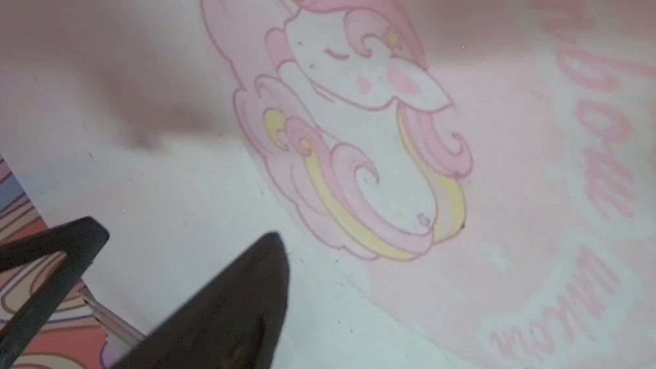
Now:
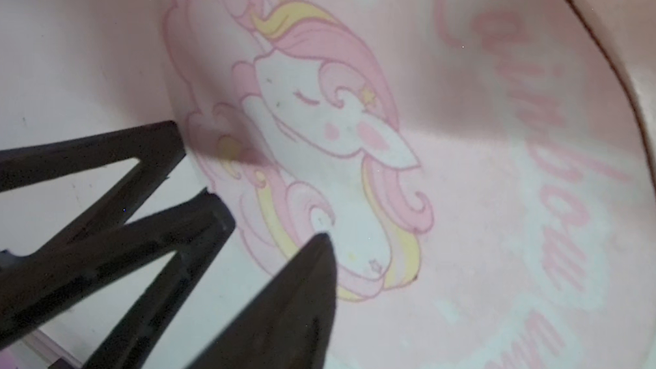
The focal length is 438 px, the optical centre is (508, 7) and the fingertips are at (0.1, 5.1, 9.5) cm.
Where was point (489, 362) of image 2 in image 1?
[546, 307]
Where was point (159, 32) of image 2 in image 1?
[198, 15]
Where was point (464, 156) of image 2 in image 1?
[495, 84]
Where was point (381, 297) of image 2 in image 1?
[432, 252]
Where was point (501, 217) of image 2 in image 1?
[540, 145]
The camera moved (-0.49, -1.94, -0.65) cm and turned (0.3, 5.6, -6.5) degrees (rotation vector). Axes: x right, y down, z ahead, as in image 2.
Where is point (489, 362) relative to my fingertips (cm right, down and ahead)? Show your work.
In image 1: (546, 307)
Lens distortion: small, but non-square pixels can throw off triangulation
Depth by eye ≈ 13.5 cm
Right of the camera ≈ -0.6 cm
Down from the camera ≈ 10.2 cm
From the fingertips = (right, down, depth) − fingertips = (-0.6, 10.2, 13.5) − (0.1, 5.1, 9.5) = (-0.7, 5.1, 4.0) cm
Is that point where the fingertips would close? no
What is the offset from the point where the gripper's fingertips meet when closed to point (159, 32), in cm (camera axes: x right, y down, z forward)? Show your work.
In image 1: (198, 15)
Lens distortion: small
With the camera's turn undone = (198, 15) rotated by (-0.3, -5.6, 6.5) degrees = (130, -22)
Shift in y = -22 − 32 = -54 px
Pixels from centre = -22 − 7 = -29 px
Depth = (focal length × move down − pixels from centre × move ahead) ÷ shift = (438 × (-1.94) − (-29) × (-0.65)) ÷ (-54) = (-849.72 − 18.85) ÷ (-54) = -868.57 ÷ (-54) = 16.1 cm
Right of the camera = (x − centre x) × depth ÷ focal length = (159 − 508) × 16.1 ÷ 438 = -12.8 cm
Down from the camera = (y − centre y) × depth ÷ focal length = (32 − 7) × 16.1 ÷ 438 = 0.9 cm
From the fingertips = (right, down, depth) − fingertips = (-12.8, 0.9, 16.1) − (0.1, 5.1, 9.5) = (-12.9, -4.2, 6.6) cm
Is that point where the fingertips would close? no
